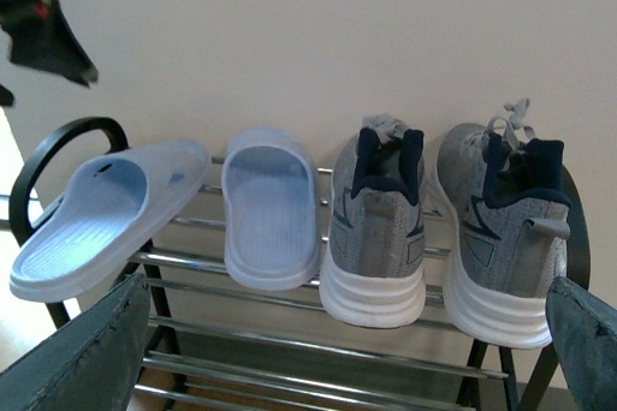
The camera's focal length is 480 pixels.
How far in the gripper's pointing direction does the sneaker at (372,275) lie beyond the fingertips?
(1) 0.061 meters (2) 0.175 meters (3) 0.103 meters (4) 0.036 meters
2
is the gripper right of the sneaker at (372,275)
(1) No (2) Yes
1
